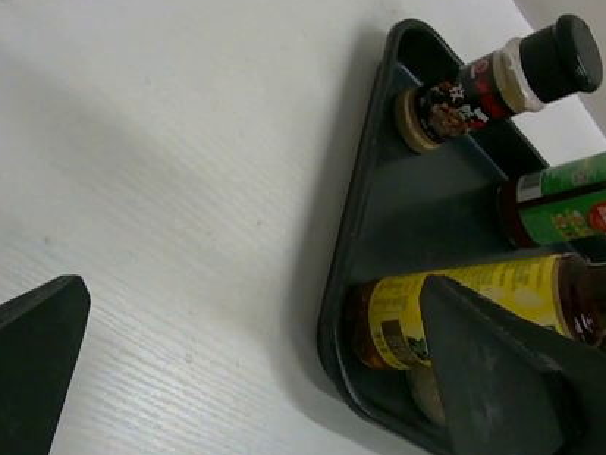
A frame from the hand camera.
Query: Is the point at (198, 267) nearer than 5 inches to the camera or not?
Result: No.
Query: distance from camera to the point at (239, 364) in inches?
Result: About 9.0 inches.
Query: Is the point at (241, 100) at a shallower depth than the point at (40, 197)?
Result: No.
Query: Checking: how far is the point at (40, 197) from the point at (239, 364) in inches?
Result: About 3.9 inches.
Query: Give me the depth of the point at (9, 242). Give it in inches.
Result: About 7.0 inches.
